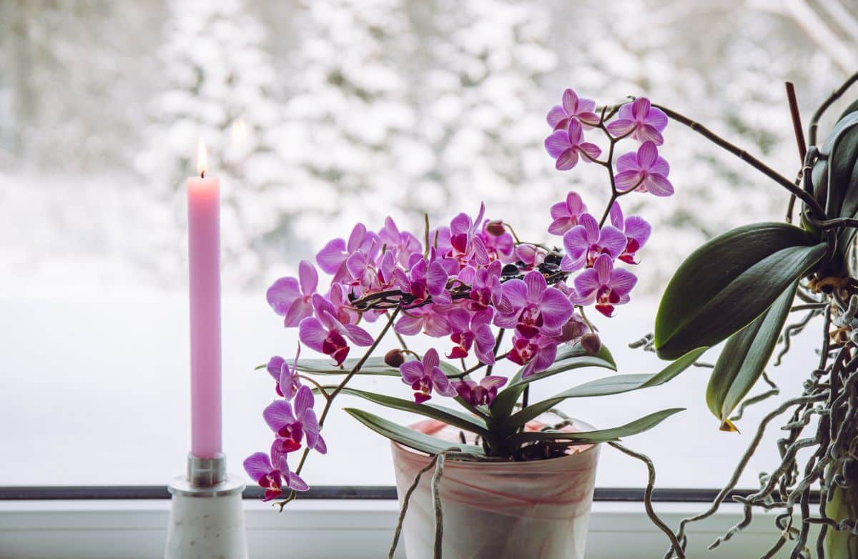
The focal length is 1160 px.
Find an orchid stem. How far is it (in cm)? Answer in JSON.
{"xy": [746, 158], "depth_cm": 79.0}
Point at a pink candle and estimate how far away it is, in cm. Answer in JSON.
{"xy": [203, 310], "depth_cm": 86.3}
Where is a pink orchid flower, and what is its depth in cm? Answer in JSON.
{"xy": [533, 306], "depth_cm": 74.7}
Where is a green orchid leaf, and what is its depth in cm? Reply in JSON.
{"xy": [605, 388], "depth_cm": 81.0}
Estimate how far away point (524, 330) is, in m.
0.742
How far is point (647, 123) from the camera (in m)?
0.800
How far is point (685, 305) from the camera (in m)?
0.754
